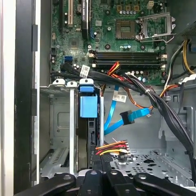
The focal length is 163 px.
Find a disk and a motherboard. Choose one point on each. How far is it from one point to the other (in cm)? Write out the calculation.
Disk: at (87, 107), depth ≈ 20.0 cm
Motherboard: at (115, 24), depth ≈ 34.4 cm
Difference across the image ≈ 18.0 cm
Depth difference = 34.4 - 20.0 = 14.4 cm
Total distance = √(difference across the image² + depth difference²) = √(18.0² + 14.4²) = 23.1 cm
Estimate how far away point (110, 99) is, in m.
0.353
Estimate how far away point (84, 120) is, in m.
0.204
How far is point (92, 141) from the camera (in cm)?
20.5
